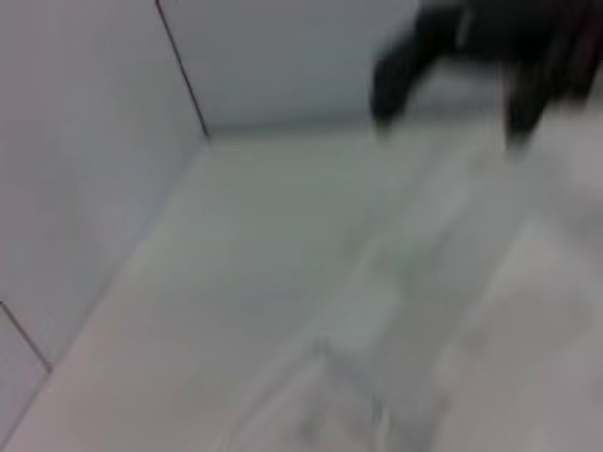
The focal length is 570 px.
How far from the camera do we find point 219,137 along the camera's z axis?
2.670 feet

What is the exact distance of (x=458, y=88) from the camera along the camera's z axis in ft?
2.320

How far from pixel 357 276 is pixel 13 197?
0.316 m

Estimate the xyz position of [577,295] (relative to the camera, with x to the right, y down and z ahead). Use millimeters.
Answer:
(239, 57, 492)

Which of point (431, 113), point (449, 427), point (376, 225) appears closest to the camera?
point (449, 427)

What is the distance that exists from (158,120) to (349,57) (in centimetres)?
24.3

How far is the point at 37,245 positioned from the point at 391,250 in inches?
13.12

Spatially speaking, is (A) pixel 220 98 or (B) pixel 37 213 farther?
(A) pixel 220 98

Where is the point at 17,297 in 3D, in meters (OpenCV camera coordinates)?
(-0.239, 0.059, 0.498)

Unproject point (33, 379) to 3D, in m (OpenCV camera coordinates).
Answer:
(-0.238, 0.138, 0.528)

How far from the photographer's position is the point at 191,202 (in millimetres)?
725

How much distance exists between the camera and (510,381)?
442 millimetres

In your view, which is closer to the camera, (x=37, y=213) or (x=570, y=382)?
(x=570, y=382)

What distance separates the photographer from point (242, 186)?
72.9 cm

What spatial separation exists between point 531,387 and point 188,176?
50.4cm

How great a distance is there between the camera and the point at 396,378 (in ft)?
1.523

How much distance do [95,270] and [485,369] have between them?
38.7cm

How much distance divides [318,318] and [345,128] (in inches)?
12.73

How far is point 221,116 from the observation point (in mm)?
785

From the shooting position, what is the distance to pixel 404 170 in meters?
0.681

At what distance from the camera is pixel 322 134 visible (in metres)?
0.777

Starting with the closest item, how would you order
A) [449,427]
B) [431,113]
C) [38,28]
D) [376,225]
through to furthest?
[449,427] → [38,28] → [376,225] → [431,113]

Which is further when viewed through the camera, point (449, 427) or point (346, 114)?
point (346, 114)
